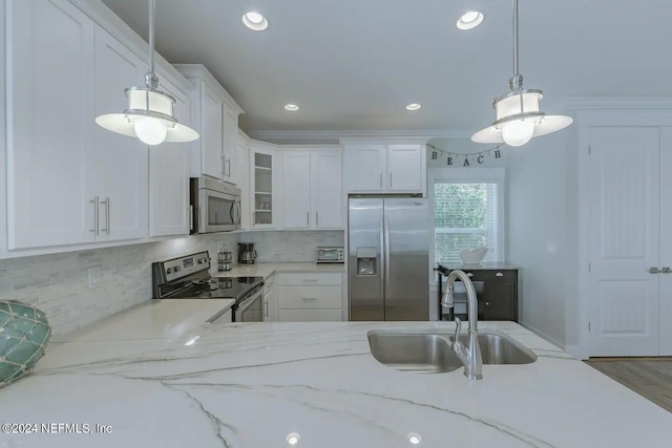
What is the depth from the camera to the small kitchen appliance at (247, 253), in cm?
409.0
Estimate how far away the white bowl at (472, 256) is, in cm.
388.3
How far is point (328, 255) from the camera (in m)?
4.074
